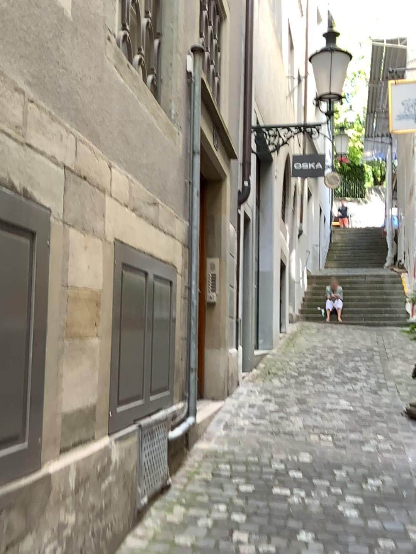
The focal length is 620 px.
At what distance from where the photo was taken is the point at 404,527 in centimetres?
302

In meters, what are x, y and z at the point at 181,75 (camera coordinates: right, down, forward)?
(-0.18, -1.38, 4.29)

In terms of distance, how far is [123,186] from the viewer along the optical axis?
2932mm

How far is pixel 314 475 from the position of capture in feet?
12.2

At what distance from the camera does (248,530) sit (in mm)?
2936

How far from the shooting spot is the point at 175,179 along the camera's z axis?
12.9ft

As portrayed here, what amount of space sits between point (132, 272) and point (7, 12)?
1.43 metres

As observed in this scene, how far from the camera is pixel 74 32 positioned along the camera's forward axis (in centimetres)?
238

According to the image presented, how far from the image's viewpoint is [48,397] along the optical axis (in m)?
2.11

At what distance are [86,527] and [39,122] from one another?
1.51 meters

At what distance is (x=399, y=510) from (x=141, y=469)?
4.60ft

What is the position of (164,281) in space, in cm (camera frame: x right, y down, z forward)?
(-26, 3, 368)

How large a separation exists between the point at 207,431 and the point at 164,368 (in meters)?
1.19

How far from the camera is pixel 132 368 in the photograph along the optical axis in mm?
3051

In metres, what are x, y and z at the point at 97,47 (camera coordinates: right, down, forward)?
(-0.46, -0.96, 2.62)

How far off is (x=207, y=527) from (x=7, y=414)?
4.91ft

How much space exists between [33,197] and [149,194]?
137cm

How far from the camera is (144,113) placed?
3274 millimetres
